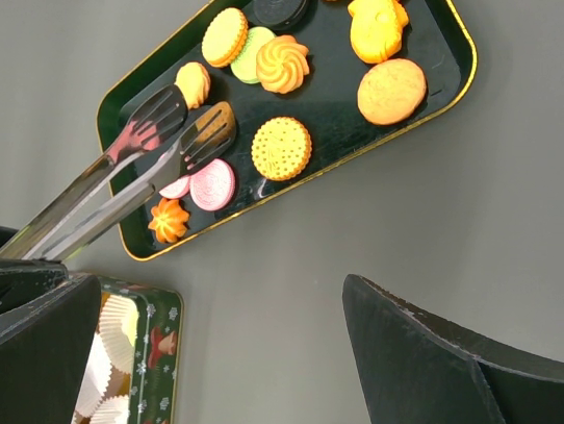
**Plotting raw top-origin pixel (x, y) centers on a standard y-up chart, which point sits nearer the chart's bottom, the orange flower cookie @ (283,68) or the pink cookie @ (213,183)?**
the orange flower cookie

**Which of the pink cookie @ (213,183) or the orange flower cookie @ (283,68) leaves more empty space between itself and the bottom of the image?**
the orange flower cookie

